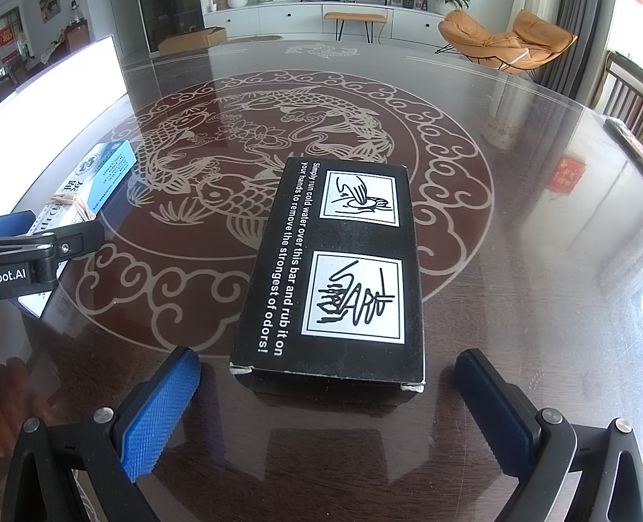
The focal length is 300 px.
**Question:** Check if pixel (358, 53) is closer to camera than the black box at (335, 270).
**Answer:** No

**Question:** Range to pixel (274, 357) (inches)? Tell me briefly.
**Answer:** Pixel (274, 357) lies at roughly 3.2 in from the camera.

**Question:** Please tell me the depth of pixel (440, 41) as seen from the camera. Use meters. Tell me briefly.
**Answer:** The distance from the camera to pixel (440, 41) is 1.946 m.

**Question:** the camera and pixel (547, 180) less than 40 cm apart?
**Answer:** Yes

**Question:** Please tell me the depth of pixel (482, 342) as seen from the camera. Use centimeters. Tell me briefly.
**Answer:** In camera coordinates, pixel (482, 342) has a depth of 11.7 cm.

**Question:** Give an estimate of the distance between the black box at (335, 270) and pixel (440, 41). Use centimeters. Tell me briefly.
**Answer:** The direct distance between the black box at (335, 270) and pixel (440, 41) works out to 283.7 cm.

